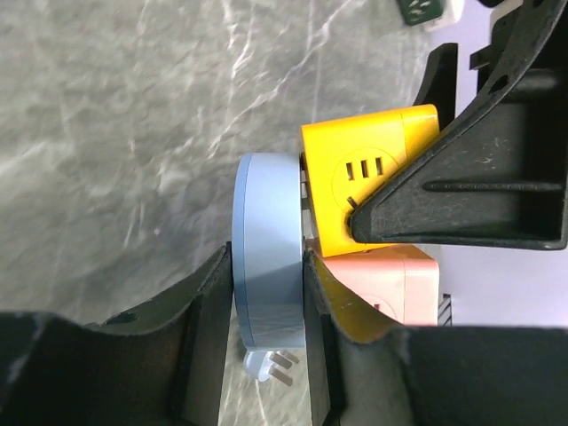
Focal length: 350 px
Question: To slide the pink socket cube @ (395, 279) to the horizontal centre of the photo, which way should it move, left or right?
Answer: left

Question: Which way, right or left in the camera view, would the pink socket cube @ (395, 279) need to slide to close the horizontal gap with the round blue socket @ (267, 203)?
Answer: left

Question: Scanning upward from the bottom edge of the image, which of the pink socket cube @ (395, 279) or the round blue socket do you hit last?
Answer: the round blue socket

